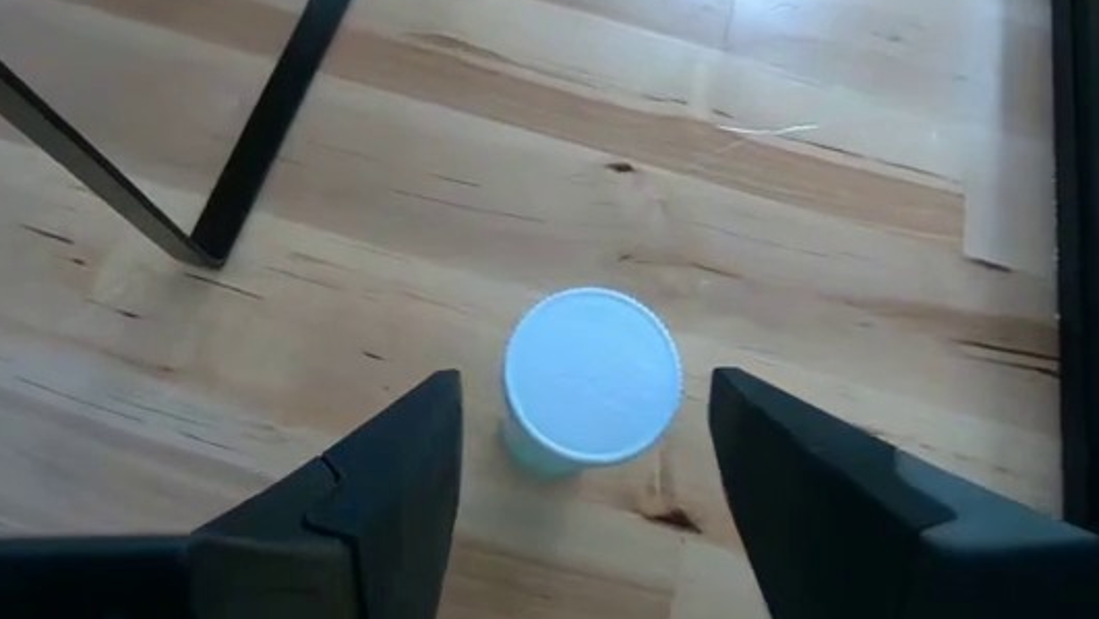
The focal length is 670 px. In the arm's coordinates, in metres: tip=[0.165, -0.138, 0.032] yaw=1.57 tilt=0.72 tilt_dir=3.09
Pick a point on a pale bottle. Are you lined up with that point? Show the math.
Pale bottle: at (590, 379)
Going straight down, the gripper lands at: (600, 394)
Gap right in the picture ≈ -0.003 m
Gap up in the picture ≈ 0.000 m
Picture right, in the arm's axes = (cos(yaw), sin(yaw)) = (cos(1.57), sin(1.57)) = (0.001, 1.000)
Picture up, in the arm's axes = (-sin(yaw), cos(yaw)) = (-1.000, 0.001)
Move = gap right * picture right + gap up * picture up = -0.003 * (0.001, 1.000) + 0.000 * (-1.000, 0.001) = (0.000, -0.003) m
Goal = tip + move = (0.165, -0.138) + (0.000, -0.003) = (0.165, -0.141) m
Distance to move = sqrt(0.000^2 + (-0.003)^2) = 0.003 m
Lined up (within 0.02 m)? 0.003 < 0.02, so yes
